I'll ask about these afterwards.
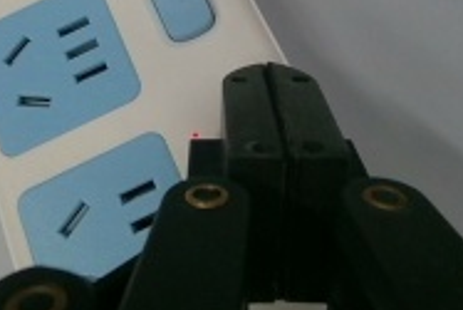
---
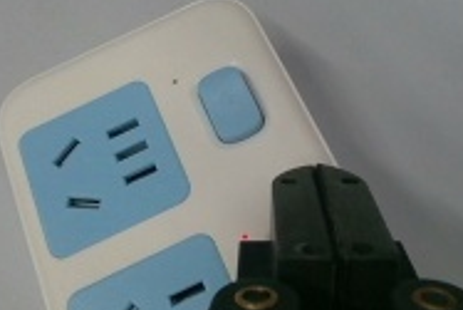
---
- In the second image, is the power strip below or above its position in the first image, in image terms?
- below
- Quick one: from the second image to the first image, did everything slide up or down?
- up
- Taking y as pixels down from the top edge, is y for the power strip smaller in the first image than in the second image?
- yes
